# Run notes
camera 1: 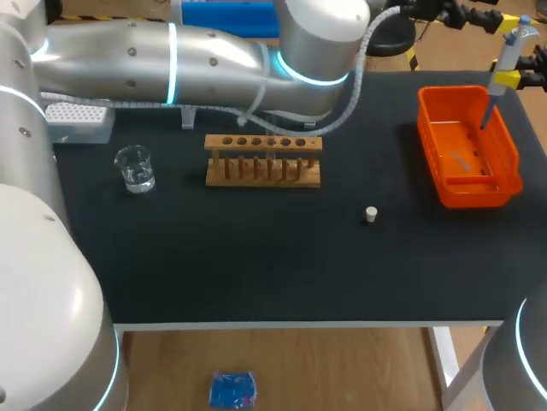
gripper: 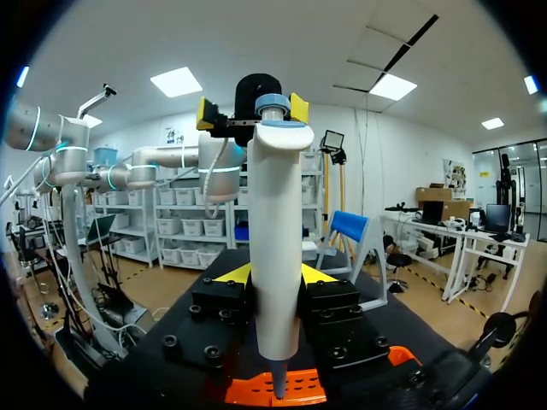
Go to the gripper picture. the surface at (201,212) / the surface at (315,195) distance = 6 ft
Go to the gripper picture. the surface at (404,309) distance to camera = 1 ft
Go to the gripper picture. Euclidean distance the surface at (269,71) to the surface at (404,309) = 8 ft
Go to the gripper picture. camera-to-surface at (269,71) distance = 6 ft
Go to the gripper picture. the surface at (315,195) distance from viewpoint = 9 ft
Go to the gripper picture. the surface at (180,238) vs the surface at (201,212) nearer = The surface at (180,238)
